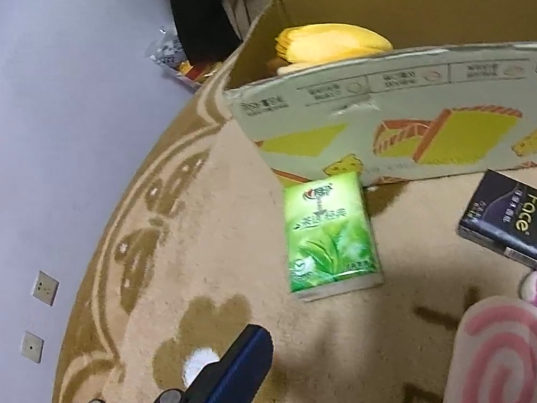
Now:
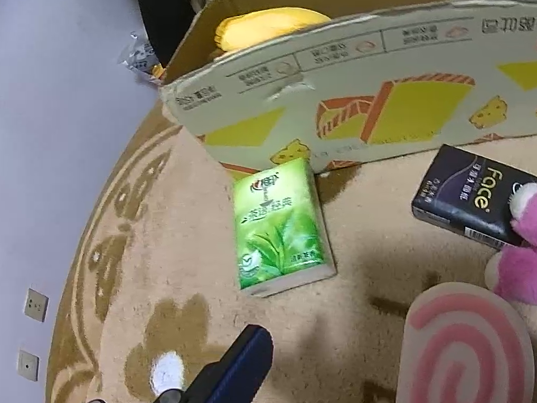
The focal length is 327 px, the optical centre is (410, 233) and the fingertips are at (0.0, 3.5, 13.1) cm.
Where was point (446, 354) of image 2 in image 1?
[496, 358]
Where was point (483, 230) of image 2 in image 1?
[522, 251]
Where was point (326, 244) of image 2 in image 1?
[375, 255]
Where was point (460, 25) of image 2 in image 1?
[517, 65]
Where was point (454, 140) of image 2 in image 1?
[496, 165]
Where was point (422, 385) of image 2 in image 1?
[473, 386]
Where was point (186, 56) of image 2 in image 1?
[245, 62]
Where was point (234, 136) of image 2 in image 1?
[291, 145]
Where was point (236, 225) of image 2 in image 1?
[287, 231]
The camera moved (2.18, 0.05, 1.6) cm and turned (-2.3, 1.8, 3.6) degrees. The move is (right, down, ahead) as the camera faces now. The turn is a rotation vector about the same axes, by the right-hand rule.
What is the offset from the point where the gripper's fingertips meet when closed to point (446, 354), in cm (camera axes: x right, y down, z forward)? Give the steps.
In image 1: (496, 358)
Lens distortion: too large to triangulate
Estimated depth: about 11.7 cm
Right of the camera: about 1.4 cm
Down from the camera: about 4.6 cm
From the fingertips = (right, down, depth) - fingertips = (1.4, 4.6, 11.7) - (0.0, 3.5, 13.1) = (1.4, 1.1, -1.4) cm
Between the fingers? yes
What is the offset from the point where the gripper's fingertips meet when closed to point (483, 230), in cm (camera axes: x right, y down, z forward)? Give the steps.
In image 1: (522, 251)
Lens distortion: too large to triangulate
Estimated depth: about 17.1 cm
Right of the camera = (x - centre x) * depth / focal length = (483 - 410) * 17.1 / 327 = 3.8 cm
Down from the camera = (y - centre y) * depth / focal length = (230 - 233) * 17.1 / 327 = -0.2 cm
From the fingertips = (right, down, depth) - fingertips = (3.8, -0.2, 17.1) - (0.0, 3.5, 13.1) = (3.8, -3.7, 4.0) cm
Between the fingers? no
